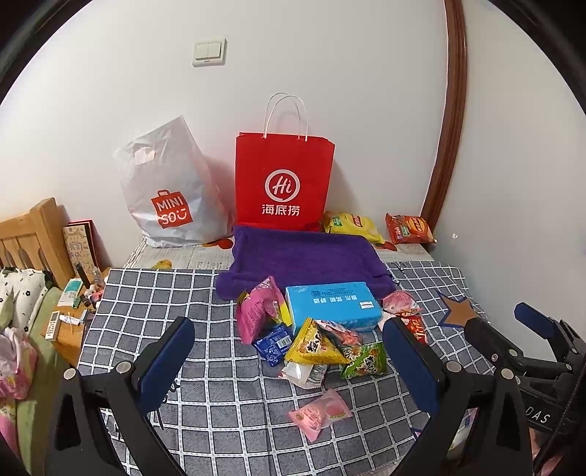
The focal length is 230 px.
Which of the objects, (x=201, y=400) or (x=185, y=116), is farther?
(x=185, y=116)

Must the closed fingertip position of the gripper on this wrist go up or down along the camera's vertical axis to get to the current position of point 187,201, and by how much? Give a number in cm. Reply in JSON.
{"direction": "up", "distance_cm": 15.7}

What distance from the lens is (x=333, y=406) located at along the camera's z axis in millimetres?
243

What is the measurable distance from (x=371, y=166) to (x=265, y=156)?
0.362 metres

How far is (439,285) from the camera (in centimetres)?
50.6

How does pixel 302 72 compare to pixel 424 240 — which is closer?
pixel 302 72

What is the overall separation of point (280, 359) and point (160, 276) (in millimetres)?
302

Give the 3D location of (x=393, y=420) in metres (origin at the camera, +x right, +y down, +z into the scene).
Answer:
(0.156, 0.248, 0.241)

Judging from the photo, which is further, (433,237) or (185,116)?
(433,237)

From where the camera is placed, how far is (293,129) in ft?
1.825

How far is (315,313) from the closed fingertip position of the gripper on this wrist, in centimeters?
22.3

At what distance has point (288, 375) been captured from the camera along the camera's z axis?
29.1 centimetres

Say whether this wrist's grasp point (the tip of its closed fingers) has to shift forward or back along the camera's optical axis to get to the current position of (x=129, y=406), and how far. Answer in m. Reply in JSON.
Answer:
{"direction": "back", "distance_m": 0.087}

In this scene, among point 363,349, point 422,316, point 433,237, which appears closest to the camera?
point 363,349

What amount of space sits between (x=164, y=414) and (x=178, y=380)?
61mm

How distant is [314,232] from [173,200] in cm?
36.4

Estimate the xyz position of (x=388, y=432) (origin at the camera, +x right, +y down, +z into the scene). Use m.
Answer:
(0.144, 0.257, 0.227)

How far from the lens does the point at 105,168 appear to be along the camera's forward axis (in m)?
0.498

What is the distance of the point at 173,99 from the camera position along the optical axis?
44.3 cm

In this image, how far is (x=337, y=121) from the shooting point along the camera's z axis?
555 mm

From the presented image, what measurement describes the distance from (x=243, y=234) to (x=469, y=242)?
28.09 inches

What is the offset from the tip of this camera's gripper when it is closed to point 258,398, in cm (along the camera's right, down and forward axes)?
(-4.2, 16.2, 13.2)

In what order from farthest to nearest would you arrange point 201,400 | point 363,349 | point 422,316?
point 422,316, point 363,349, point 201,400

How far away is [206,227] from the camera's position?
53.1 cm

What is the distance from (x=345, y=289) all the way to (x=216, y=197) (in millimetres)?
373

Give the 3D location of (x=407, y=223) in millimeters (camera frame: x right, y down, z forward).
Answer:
(408, -107, 695)

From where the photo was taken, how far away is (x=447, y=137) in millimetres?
565
